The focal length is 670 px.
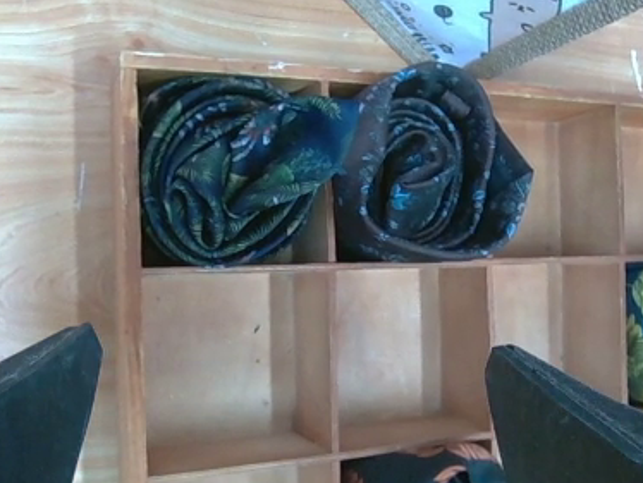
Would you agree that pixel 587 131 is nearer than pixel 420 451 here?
No

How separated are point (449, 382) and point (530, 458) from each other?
23.8 centimetres

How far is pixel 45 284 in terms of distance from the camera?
11.56 inches

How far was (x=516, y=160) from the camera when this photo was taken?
301 millimetres

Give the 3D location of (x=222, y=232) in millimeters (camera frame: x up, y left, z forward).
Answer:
(3, 39, 263)

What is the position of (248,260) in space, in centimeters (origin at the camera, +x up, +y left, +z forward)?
(-0.8, 3.0, 27.6)

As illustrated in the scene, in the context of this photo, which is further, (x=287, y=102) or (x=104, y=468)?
(x=104, y=468)

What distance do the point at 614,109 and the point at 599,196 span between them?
47 millimetres

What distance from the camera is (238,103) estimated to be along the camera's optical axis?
276 millimetres

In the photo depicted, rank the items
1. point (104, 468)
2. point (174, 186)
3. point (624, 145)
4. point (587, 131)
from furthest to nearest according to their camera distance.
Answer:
point (624, 145), point (587, 131), point (104, 468), point (174, 186)

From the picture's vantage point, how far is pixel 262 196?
0.26 m

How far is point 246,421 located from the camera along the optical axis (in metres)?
0.32

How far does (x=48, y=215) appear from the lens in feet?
0.97

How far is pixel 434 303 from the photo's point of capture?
36.3 centimetres

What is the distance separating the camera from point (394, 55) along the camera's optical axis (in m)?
0.37

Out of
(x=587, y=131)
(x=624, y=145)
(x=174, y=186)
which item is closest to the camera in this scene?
(x=174, y=186)

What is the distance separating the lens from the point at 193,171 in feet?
0.83

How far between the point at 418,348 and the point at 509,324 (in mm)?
59

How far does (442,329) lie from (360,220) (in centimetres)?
11.2

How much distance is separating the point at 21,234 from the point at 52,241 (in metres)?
0.01

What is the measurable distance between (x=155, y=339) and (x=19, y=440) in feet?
0.67

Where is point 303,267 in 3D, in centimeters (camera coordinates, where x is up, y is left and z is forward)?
(-1.1, 0.8, 29.2)

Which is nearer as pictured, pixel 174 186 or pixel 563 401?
pixel 563 401
